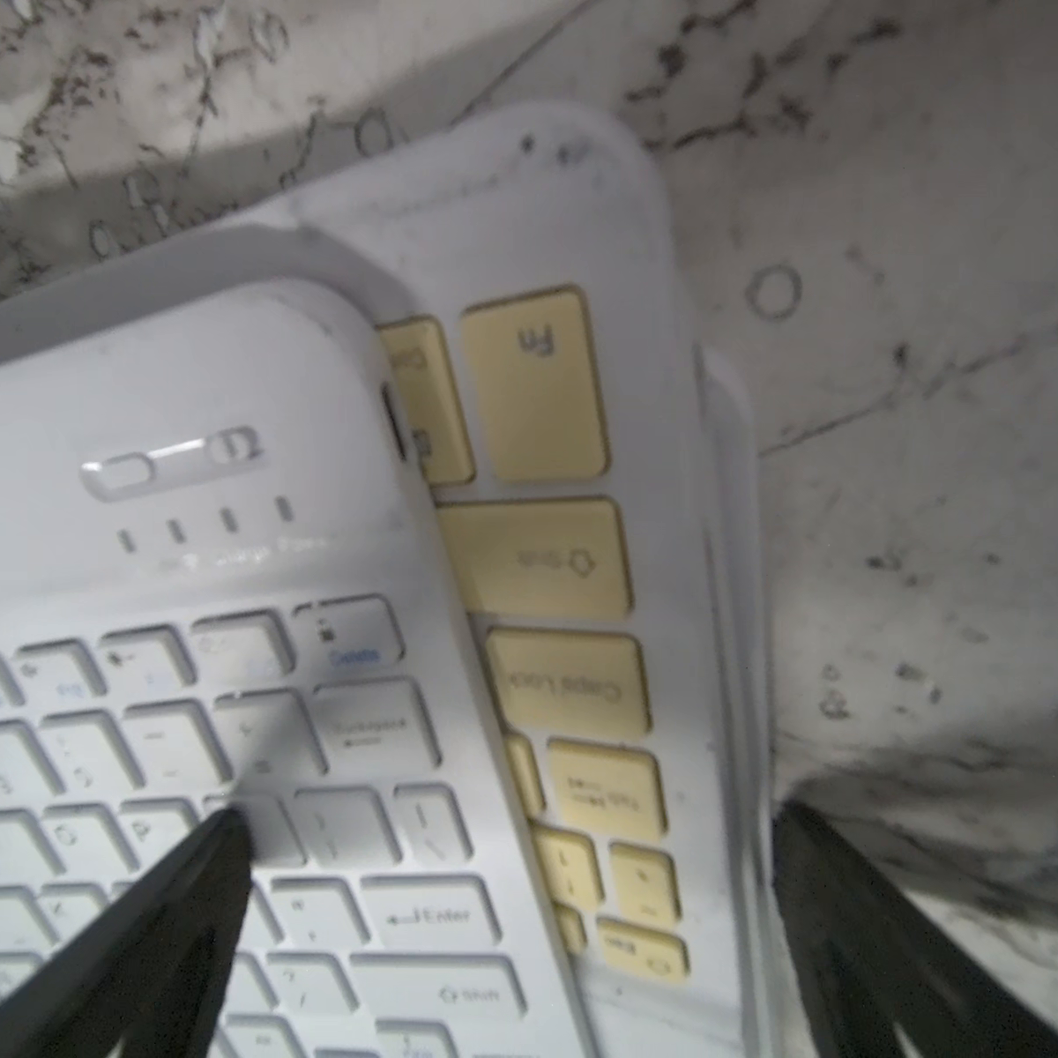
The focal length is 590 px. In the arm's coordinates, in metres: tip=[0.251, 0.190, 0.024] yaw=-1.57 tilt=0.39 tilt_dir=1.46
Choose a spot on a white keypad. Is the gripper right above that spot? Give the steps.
White keypad: pixel (9, 778)
Spot straight below the gripper: (521, 855)
Error right in the image: about -0.088 m
Error up in the image: about 0.002 m
Image right, in the arm's axes = (cos(yaw), sin(yaw)) = (cos(-1.57), sin(-1.57)) = (0.001, -1.000)
Image up, in the arm's axes = (-sin(yaw), cos(yaw)) = (1.000, 0.001)
Move = error right * image right + error up * image up = -0.088 * (0.001, -1.000) + 0.002 * (1.000, 0.001) = (0.002, 0.088) m
Target = tip + move = (0.251, 0.190) + (0.002, 0.088) = (0.253, 0.278) m
Distance to move = sqrt(0.002^2 + 0.088^2) = 0.088 m
Lined up (within 0.02 m)? 0.088 >= 0.02, so no
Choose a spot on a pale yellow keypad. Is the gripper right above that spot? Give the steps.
Pale yellow keypad: pixel (540, 384)
Spot straight below the gripper: (521, 855)
Error right in the image: about 0.001 m
Error up in the image: about 0.071 m
Image right, in the arm's axes = (cos(yaw), sin(yaw)) = (cos(-1.57), sin(-1.57)) = (0.001, -1.000)
Image up, in the arm's axes = (-sin(yaw), cos(yaw)) = (1.000, 0.001)
Move = error right * image right + error up * image up = 0.001 * (0.001, -1.000) + 0.071 * (1.000, 0.001) = (0.071, -0.001) m
Target = tip + move = (0.251, 0.190) + (0.071, -0.001) = (0.322, 0.189) m
Distance to move = sqrt(0.071^2 + (-0.001)^2) = 0.071 m
Lined up (within 0.02 m)? 0.071 >= 0.02, so no
